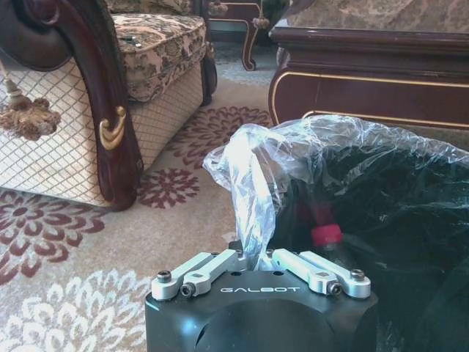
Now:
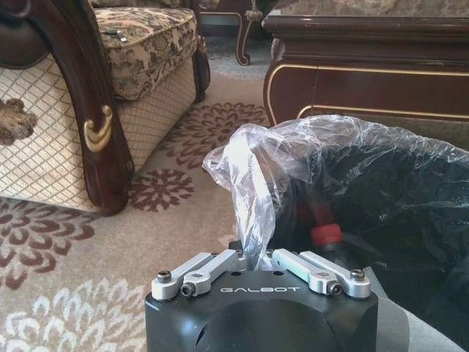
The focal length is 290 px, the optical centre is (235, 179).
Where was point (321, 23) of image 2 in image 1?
[324, 34]
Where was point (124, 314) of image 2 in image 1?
[132, 302]
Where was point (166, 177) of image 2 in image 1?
[173, 176]
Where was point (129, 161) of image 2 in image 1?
[139, 160]
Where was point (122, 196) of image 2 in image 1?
[131, 193]
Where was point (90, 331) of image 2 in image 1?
[100, 317]
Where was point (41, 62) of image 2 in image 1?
[64, 65]
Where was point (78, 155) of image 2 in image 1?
[92, 152]
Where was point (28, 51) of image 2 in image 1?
[54, 55]
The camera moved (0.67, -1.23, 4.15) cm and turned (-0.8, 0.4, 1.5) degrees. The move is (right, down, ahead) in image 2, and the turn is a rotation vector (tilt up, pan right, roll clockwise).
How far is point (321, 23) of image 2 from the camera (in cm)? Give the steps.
Same point in image 1: (324, 34)
Lens distortion: small
With the camera's turn undone = (324, 34) rotated by (0.8, -0.4, -1.5) degrees = (319, 27)
Shift in y = 27 − 23 = 4 px, too small to triangulate
Depth ≈ 56.9 cm
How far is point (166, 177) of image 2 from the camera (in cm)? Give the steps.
Same point in image 1: (173, 176)
Lens distortion: small
With the camera's turn undone = (173, 176) rotated by (0.8, -0.4, -1.5) degrees = (171, 174)
Shift in x = 171 − 166 = 5 px, too small to triangulate
Depth ≈ 101.4 cm
